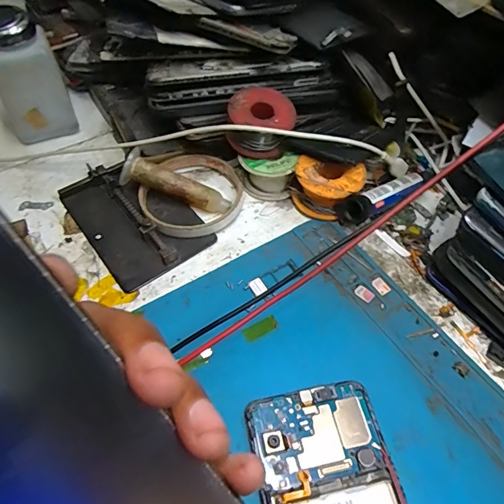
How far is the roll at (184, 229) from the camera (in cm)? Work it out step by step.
Edge pixels: (138, 196), (243, 196)
Actual size ≈ 8.6 cm
Size in pixels = 243 - 138 = 105 px
Focal length ≈ 420 px
Distance = focal length · actual size / size in pixels = 420 · 8.6 / 105 = 34.4 cm
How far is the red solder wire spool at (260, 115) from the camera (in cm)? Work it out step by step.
Edge pixels: (260, 86), (260, 159)
Actual size ≈ 5.8 cm
Size in pixels = 159 - 86 = 73 px
Distance = focal length · actual size / size in pixels = 420 · 5.8 / 73 = 33.4 cm
